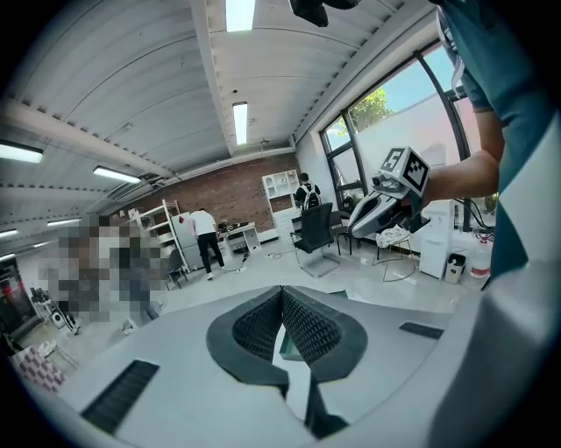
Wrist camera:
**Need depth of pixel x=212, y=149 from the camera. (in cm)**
399.1

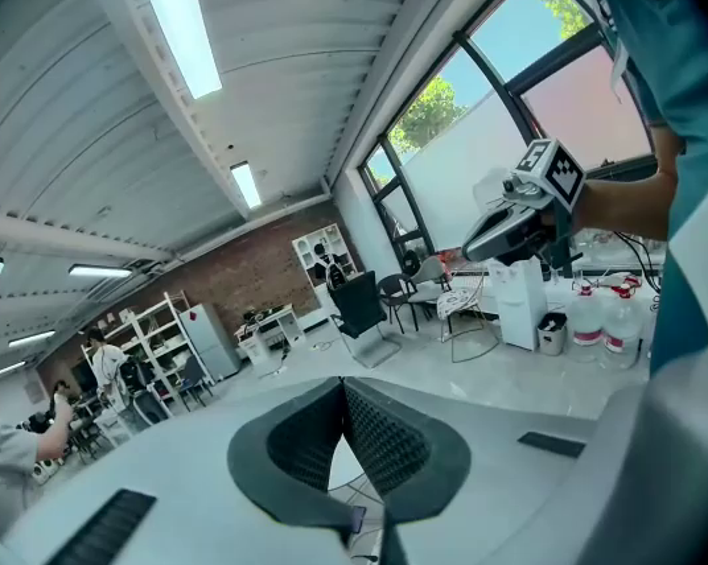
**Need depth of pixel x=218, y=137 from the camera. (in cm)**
211.6

